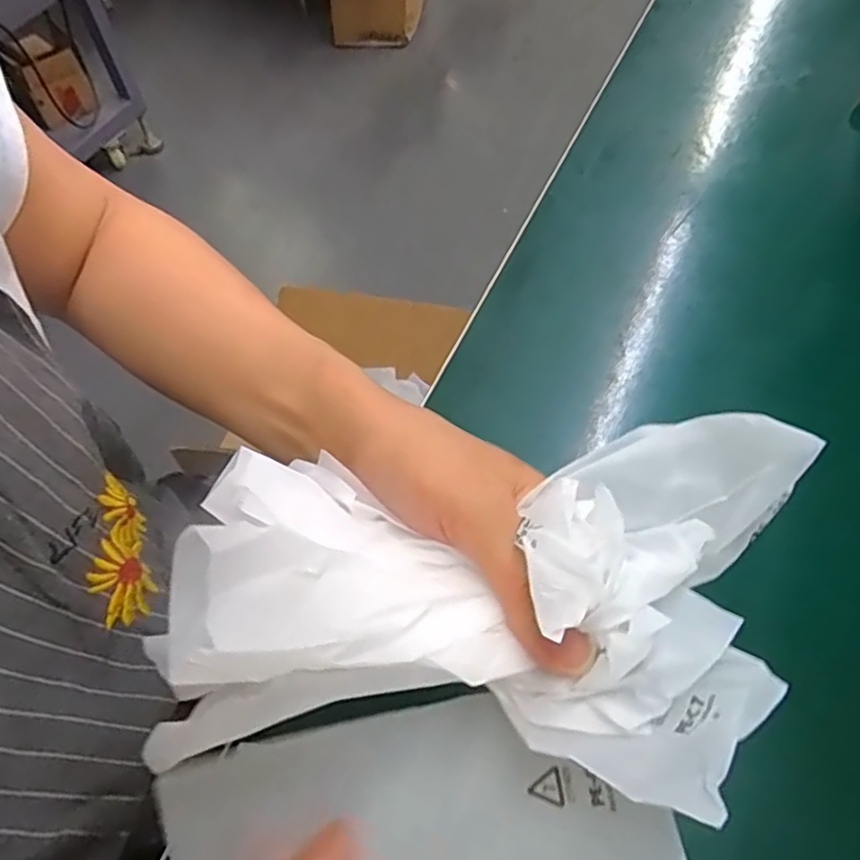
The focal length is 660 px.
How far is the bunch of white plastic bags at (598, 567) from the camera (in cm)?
19.4
